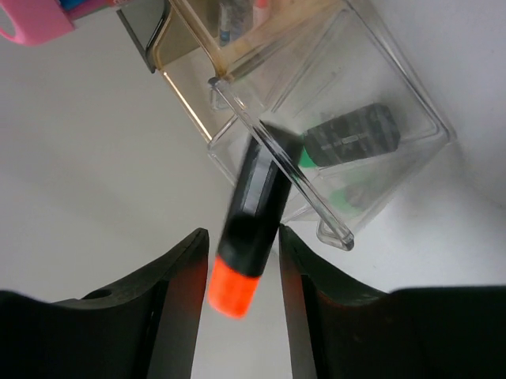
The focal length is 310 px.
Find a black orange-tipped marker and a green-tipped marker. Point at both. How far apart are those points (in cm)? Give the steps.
Black orange-tipped marker: at (251, 216), depth ~ 13.6 cm
Green-tipped marker: at (348, 139), depth ~ 16.7 cm
Offset in the image plane ~ 6.5 cm
Depth offset = 16.7 - 13.6 = 3.1 cm
Total distance = sqrt(offset in the image plane**2 + depth offset**2) = sqrt(6.5**2 + 3.1**2) = 7.2 cm
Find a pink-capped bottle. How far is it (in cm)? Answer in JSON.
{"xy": [32, 20], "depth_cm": 18.7}
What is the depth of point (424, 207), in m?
0.173
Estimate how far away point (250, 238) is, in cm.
13.9
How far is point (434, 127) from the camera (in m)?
0.128
